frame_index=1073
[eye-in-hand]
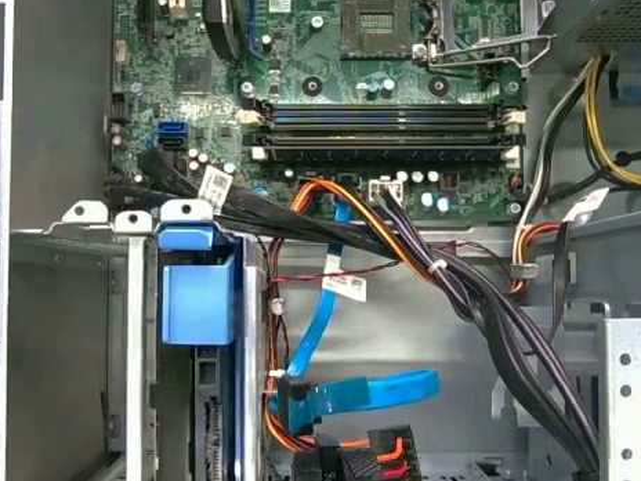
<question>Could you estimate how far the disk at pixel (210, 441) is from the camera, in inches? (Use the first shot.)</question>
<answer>The distance between the lens and the disk at pixel (210, 441) is 7.1 inches.</answer>
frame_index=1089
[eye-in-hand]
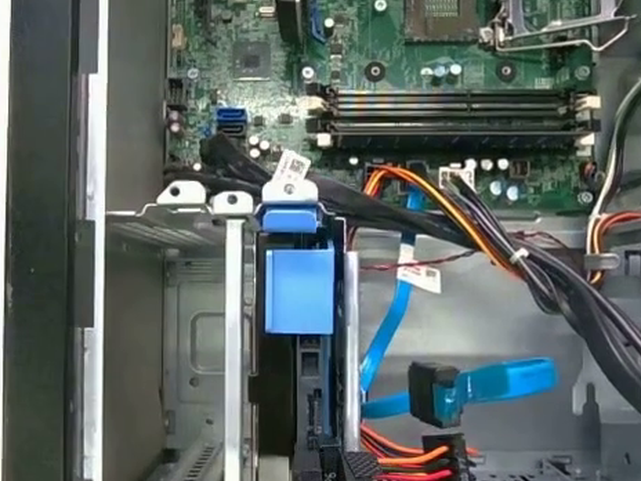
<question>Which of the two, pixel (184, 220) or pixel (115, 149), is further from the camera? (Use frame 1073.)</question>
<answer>As for pixel (184, 220) and pixel (115, 149), the farther away is pixel (115, 149).</answer>
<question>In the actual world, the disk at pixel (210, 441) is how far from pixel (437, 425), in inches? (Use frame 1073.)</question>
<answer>The real-world distance between the disk at pixel (210, 441) and pixel (437, 425) is approximately 7.5 inches.</answer>
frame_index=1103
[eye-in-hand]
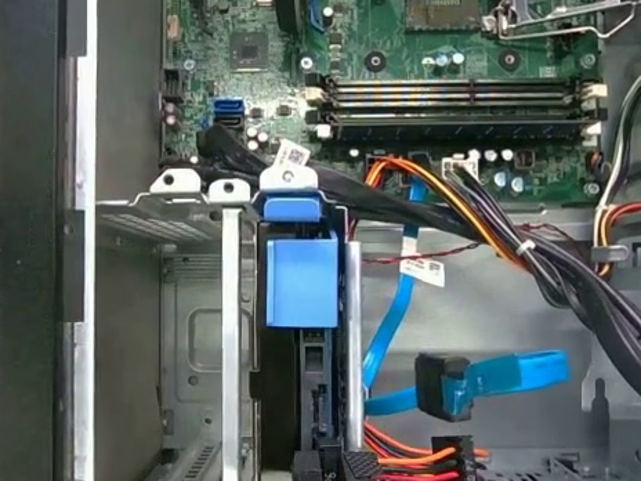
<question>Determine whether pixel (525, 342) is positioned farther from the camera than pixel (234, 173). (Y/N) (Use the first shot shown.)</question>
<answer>N</answer>
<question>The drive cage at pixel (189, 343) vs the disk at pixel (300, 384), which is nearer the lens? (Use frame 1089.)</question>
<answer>Between the drive cage at pixel (189, 343) and the disk at pixel (300, 384), the one that comes first in depth is the disk.</answer>
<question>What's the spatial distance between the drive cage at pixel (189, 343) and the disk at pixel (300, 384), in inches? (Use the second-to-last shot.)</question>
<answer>distance from the drive cage at pixel (189, 343) to the disk at pixel (300, 384) is roughly 6.4 inches</answer>
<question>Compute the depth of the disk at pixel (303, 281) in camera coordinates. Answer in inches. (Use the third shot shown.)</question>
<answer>Along the camera's viewing axis, the disk at pixel (303, 281) is 6.4 inches out.</answer>
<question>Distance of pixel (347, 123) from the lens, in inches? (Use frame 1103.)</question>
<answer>Measured from the camera, pixel (347, 123) is 11.1 inches away.</answer>
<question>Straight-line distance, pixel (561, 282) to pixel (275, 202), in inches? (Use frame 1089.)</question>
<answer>Pixel (275, 202) lies at a distance from pixel (561, 282) of about 5.9 inches.</answer>
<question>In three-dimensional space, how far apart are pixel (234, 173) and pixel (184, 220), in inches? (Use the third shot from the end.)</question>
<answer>The estimated distance from pixel (184, 220) to pixel (234, 173) is 5.7 inches.</answer>
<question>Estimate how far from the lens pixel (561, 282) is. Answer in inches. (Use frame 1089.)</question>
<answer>The z-distance from the camera to pixel (561, 282) is 9.9 inches.</answer>
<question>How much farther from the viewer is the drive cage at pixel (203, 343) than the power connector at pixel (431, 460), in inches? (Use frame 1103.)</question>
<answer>Taking the power connector at pixel (431, 460) as the reference, the drive cage at pixel (203, 343) is farther away by 5.5 inches.</answer>
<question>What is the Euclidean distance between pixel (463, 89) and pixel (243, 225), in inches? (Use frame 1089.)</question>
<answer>The vector from pixel (463, 89) to pixel (243, 225) has a length of 7.6 inches.</answer>
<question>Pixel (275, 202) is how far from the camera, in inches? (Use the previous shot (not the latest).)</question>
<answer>The depth of pixel (275, 202) is 6.7 inches.</answer>
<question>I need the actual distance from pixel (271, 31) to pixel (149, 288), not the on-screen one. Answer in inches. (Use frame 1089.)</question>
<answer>The direct distance between pixel (271, 31) and pixel (149, 288) works out to 6.4 inches.</answer>
